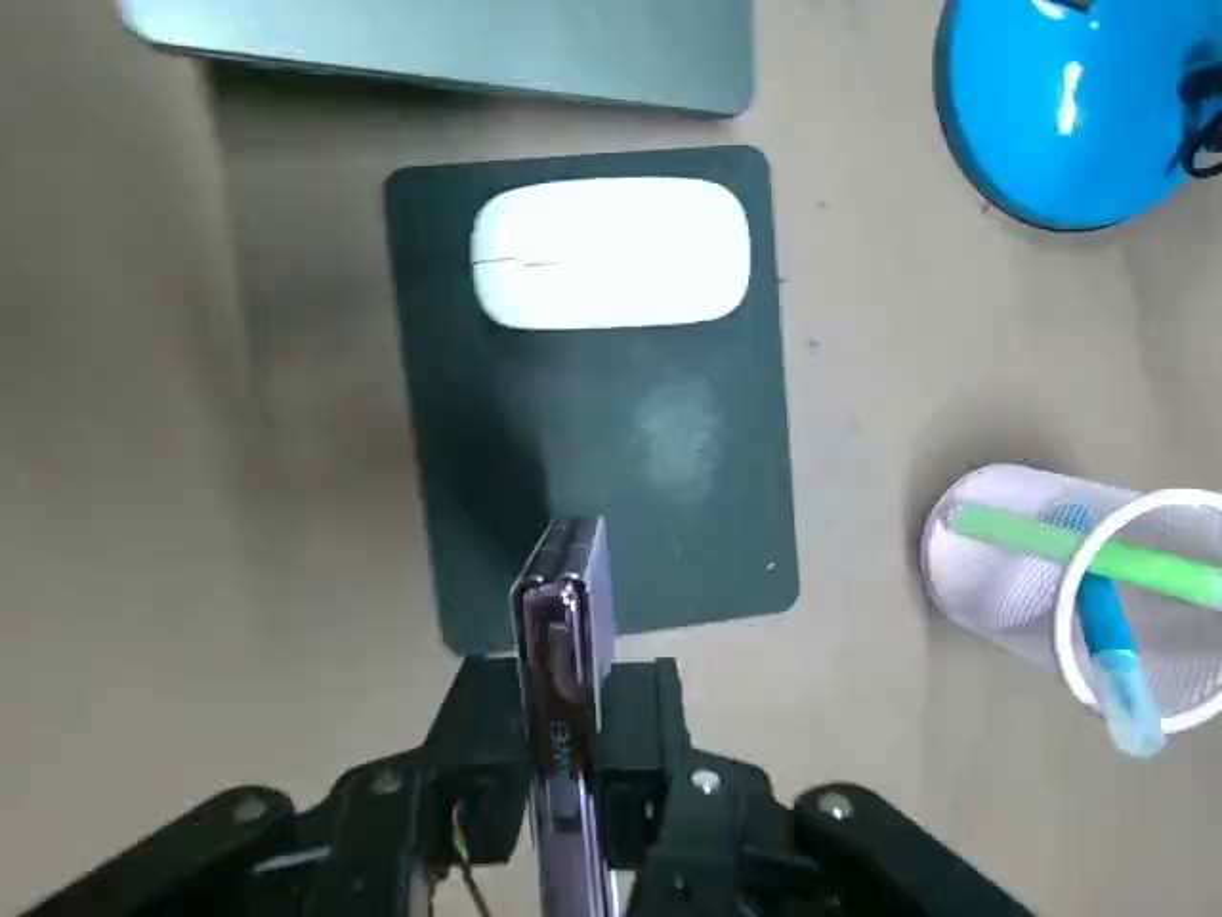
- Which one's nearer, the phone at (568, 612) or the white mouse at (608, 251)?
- the phone
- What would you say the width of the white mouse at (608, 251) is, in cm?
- 5.8 centimetres
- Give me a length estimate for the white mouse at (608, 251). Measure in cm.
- 11.4 centimetres
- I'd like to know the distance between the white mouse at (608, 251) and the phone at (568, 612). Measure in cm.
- 20.0 centimetres
